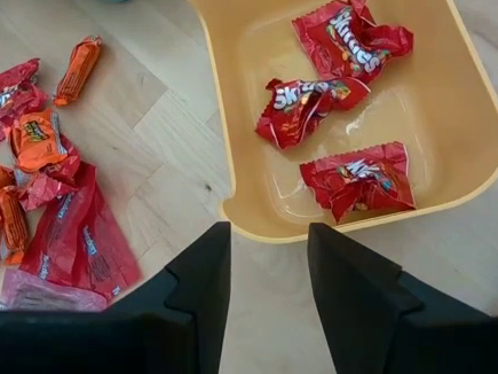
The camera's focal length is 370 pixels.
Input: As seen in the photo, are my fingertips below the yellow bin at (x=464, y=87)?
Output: Yes
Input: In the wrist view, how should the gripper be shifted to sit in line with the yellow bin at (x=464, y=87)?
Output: Right by 11cm, up by 3cm
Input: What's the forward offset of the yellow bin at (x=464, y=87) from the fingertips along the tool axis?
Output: ~10cm
